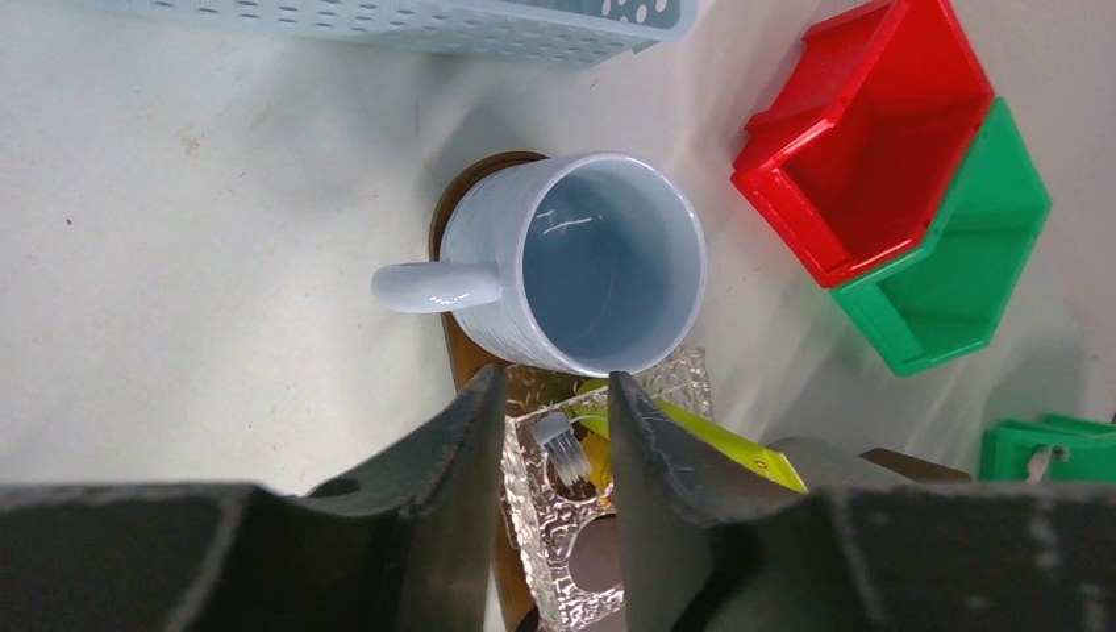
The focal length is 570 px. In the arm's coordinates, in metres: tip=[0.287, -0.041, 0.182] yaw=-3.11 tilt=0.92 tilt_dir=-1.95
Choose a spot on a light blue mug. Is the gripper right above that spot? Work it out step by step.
Light blue mug: at (567, 275)
Spot straight below the gripper: (406, 335)
Error right in the picture ≈ 0.081 m
Error up in the picture ≈ 0.032 m
Picture right, in the arm's axes = (cos(yaw), sin(yaw)) = (cos(-3.11), sin(-3.11)) = (-1.000, -0.032)
Picture up, in the arm's axes = (-sin(yaw), cos(yaw)) = (0.032, -1.000)
Move = error right * picture right + error up * picture up = 0.081 * (-1.000, -0.032) + 0.032 * (0.032, -1.000) = (-0.080, -0.035) m
New position = tip + move = (0.287, -0.041) + (-0.080, -0.035) = (0.207, -0.076) m
Length of the move = sqrt((-0.080)^2 + (-0.035)^2) = 0.087 m
Lined up (within 0.02 m)? 0.087 >= 0.02, so no
